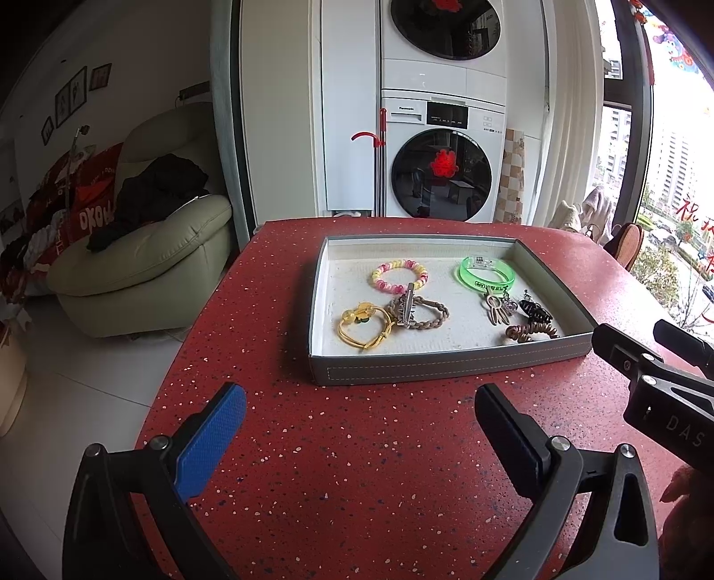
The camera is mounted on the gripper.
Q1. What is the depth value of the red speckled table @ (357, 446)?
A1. 18 centimeters

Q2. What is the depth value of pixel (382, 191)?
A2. 105 centimeters

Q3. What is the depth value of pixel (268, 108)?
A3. 75 centimeters

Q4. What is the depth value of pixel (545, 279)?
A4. 31 centimeters

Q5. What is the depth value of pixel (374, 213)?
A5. 111 centimeters

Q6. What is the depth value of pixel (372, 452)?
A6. 17 centimeters

